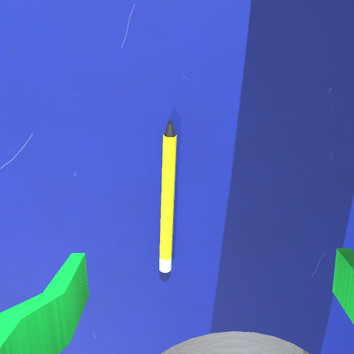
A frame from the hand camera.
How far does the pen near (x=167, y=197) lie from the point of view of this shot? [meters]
roughly 0.290m
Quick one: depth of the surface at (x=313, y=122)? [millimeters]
roughly 291mm
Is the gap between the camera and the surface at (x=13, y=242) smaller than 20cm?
no
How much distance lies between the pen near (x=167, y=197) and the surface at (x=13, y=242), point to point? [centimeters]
roughly 12.1cm
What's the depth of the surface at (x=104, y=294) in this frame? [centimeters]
roughly 32.5cm
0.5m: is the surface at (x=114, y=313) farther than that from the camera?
no
